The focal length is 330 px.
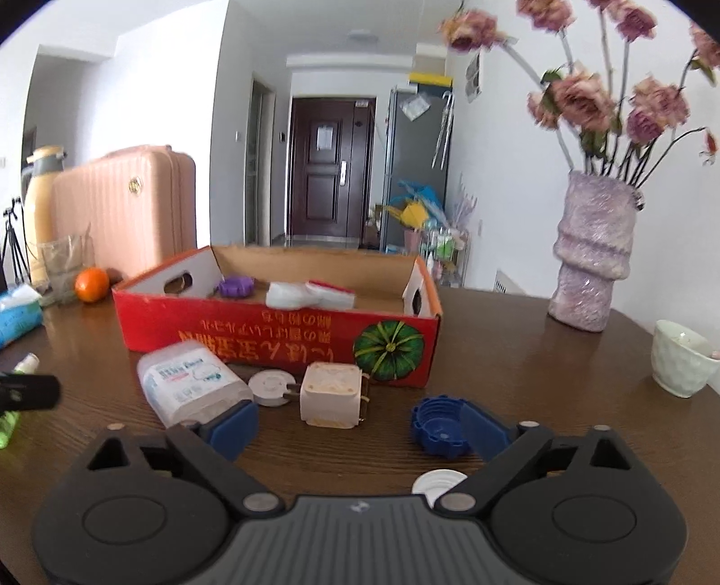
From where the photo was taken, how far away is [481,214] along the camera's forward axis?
1735 millimetres

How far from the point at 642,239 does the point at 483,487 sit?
0.740 m

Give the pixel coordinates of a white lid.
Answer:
[434,488]

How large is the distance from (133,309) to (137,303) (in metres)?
0.010

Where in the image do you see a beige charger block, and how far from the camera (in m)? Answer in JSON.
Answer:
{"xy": [331, 395], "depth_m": 0.230}

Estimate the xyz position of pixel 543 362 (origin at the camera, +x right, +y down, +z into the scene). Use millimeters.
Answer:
(215, 44, 352)

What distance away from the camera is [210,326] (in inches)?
11.15

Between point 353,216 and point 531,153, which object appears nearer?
point 531,153

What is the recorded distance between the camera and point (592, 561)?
0.111 ft

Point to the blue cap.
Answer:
(440,425)

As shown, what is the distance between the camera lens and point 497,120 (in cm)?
140.9

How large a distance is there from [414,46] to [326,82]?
55.56 inches

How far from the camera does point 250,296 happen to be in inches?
18.54

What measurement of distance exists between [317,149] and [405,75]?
5.414 ft

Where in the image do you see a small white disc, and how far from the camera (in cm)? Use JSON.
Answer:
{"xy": [271, 388], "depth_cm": 26.5}

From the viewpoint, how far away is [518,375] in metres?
0.325

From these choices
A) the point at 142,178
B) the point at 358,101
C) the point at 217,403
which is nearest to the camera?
the point at 217,403

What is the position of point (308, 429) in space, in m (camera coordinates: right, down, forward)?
(-0.039, 0.077, 0.239)

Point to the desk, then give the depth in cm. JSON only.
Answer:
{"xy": [517, 360], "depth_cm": 35.5}

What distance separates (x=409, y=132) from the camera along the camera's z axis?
2.588 m

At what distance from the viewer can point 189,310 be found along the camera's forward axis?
277mm

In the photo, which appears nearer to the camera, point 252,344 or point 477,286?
point 252,344
